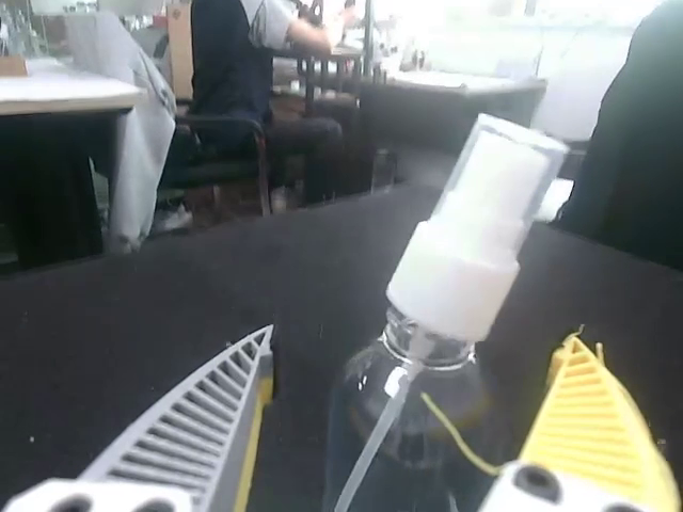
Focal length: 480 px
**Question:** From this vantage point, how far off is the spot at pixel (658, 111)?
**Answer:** 526 mm

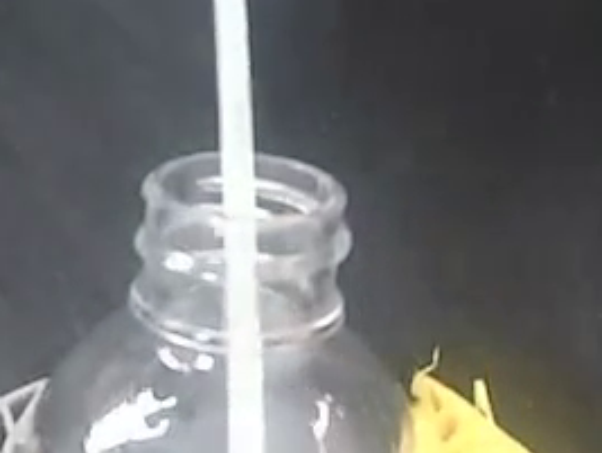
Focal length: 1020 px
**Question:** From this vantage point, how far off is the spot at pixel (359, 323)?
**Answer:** 182 mm

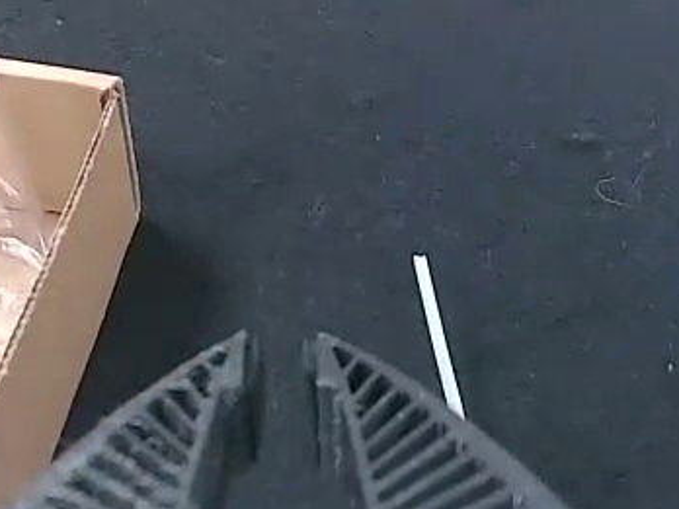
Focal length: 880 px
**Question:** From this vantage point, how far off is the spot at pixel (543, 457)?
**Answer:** 210 mm

